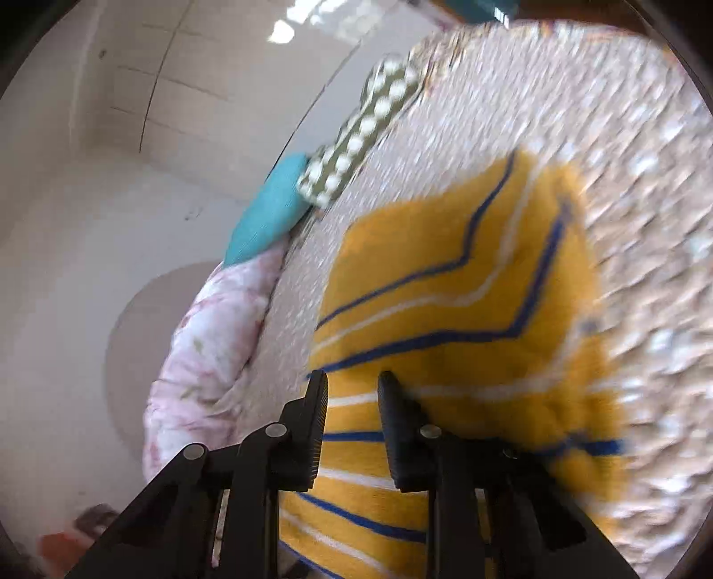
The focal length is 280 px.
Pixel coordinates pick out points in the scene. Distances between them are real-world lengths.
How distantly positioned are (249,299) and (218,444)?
1.384 ft

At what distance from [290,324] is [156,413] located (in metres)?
0.482

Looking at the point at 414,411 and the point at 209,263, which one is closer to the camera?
the point at 414,411

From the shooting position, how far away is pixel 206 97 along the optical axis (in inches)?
54.44

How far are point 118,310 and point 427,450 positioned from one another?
184.6cm

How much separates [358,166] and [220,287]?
50.9 cm

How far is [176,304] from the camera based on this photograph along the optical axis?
1.486 m

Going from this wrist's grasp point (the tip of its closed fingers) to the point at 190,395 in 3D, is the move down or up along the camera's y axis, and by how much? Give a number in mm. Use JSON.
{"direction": "down", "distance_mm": 187}

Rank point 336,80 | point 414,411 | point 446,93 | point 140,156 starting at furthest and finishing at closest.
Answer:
point 140,156, point 336,80, point 446,93, point 414,411

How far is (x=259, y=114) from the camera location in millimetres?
1552

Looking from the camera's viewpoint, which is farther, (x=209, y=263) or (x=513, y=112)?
(x=209, y=263)

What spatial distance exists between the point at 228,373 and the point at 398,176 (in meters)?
0.622

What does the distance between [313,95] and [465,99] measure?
5.733 ft

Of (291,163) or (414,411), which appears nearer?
(414,411)

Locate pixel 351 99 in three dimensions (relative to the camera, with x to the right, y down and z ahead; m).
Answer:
(-0.005, -1.410, 1.485)

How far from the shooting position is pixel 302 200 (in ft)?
2.337

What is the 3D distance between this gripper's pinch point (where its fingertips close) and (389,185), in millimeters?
293

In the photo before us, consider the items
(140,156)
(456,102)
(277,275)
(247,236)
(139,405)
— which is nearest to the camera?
(456,102)

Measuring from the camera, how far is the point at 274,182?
25.97 inches

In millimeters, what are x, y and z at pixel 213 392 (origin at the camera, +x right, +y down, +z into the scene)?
(-360, 223, 623)

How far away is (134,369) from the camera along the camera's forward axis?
1142mm

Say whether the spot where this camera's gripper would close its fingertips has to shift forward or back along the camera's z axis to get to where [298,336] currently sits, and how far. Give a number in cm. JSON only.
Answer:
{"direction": "forward", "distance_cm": 29.9}

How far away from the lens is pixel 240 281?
0.760 m

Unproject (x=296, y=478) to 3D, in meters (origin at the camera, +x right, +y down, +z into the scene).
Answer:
(-0.016, 0.047, 0.064)

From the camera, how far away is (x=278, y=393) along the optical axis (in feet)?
1.331

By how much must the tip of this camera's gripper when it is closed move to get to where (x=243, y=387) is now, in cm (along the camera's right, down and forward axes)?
(-29.5, 18.3, 55.1)

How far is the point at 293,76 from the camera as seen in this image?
4.396ft
